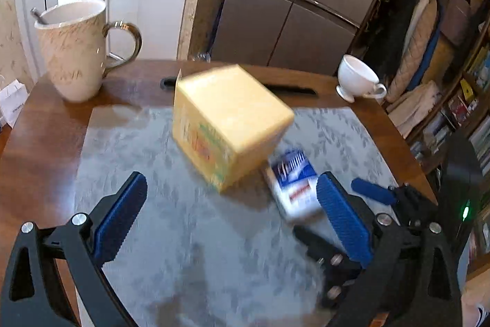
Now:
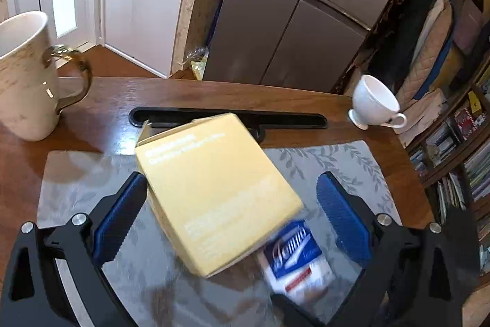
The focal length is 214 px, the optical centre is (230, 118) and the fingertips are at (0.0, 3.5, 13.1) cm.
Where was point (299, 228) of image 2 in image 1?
[297, 154]
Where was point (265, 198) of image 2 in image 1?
[267, 107]
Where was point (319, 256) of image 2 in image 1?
[315, 176]
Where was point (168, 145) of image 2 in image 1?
[201, 80]
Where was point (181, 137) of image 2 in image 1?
[209, 74]
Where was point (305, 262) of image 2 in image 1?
[304, 177]
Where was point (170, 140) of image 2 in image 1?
[201, 77]
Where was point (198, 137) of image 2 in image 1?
[219, 74]
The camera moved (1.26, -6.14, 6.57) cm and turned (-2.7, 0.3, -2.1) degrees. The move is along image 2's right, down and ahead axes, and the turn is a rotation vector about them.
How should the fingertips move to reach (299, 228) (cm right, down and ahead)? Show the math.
Match in image 1: (297, 154)
Lens distortion: too large to triangulate
Depth ≈ 15.4 cm
Right of the camera ≈ 5.7 cm
Down from the camera ≈ 9.1 cm
Offset = (right, down, depth) − fingertips = (5.7, 9.1, 15.4) − (0.0, 3.5, 13.1) = (5.7, 5.6, 2.3) cm
Between the fingers? no
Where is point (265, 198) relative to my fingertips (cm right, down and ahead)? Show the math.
Match in image 1: (267, 107)
Lens distortion: small
With the camera's turn undone = (267, 107) rotated by (2.7, -0.3, 2.1) degrees = (267, 98)
Disparity in y = 98 − 198 = -100 px
Pixels from centre = 98 − 118 = -20 px
Depth = (focal length × move down − pixels from centre × move ahead) / disparity = (214 × (-6.14) − (-20) × 6.57) / (-100) = (-1313.96 − (-131.4)) / (-100) = -1182.56 / (-100) = 11.8 cm
Right of the camera ≈ 2.0 cm
Down from the camera ≈ 4.7 cm
Offset = (right, down, depth) − fingertips = (2.0, 4.7, 11.8) − (0.0, 3.5, 13.1) = (2.0, 1.2, -1.3) cm
Between the fingers? maybe
